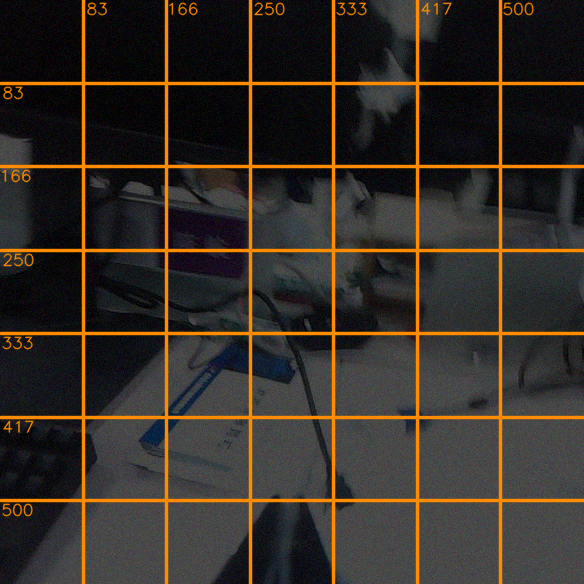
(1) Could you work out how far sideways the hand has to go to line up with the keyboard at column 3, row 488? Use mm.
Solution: left 238 mm
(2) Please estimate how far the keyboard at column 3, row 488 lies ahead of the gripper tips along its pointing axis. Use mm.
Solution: 216 mm
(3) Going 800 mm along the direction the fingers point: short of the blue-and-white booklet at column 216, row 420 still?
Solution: no
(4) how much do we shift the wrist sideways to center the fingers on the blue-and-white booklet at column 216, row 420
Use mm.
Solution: left 111 mm
